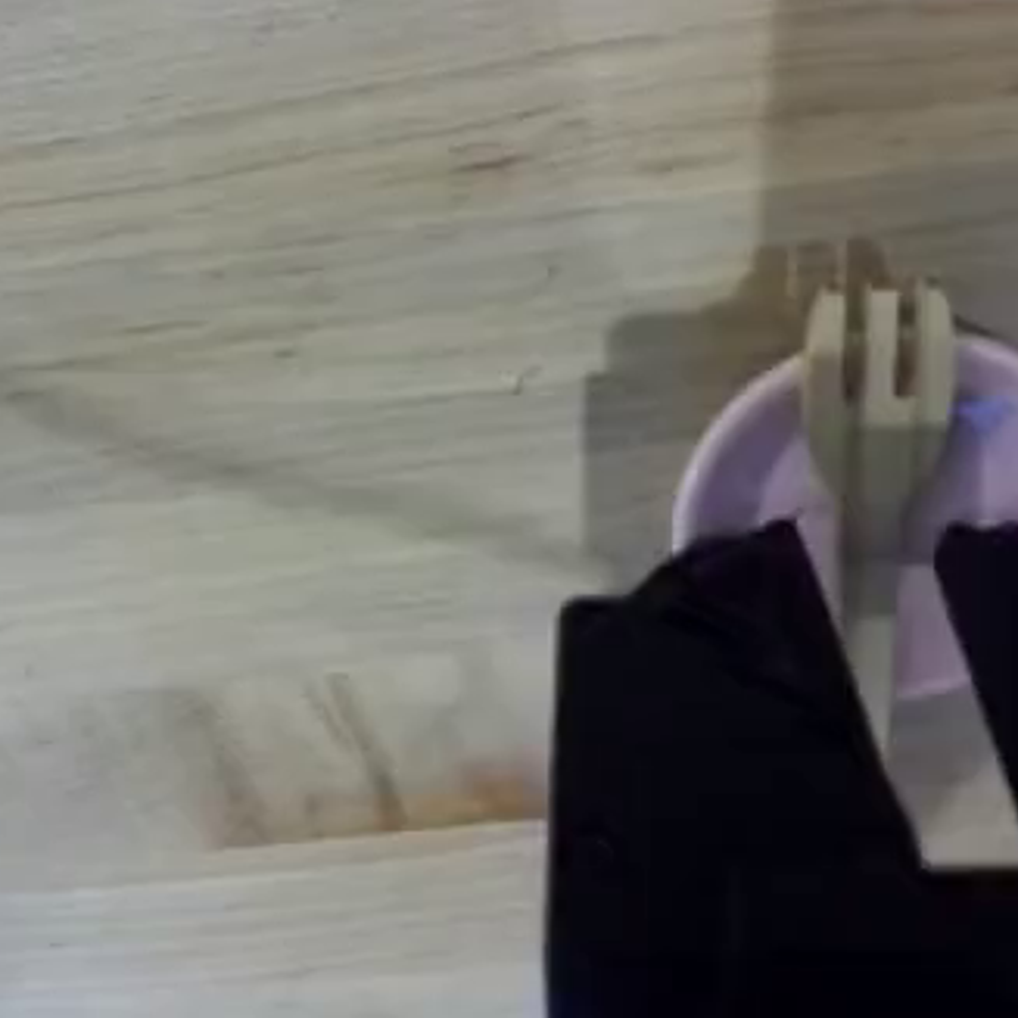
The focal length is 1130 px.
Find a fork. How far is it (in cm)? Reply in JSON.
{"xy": [882, 322], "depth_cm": 18.6}
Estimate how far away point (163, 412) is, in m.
0.21
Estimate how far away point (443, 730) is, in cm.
24.2
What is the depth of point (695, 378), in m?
0.21
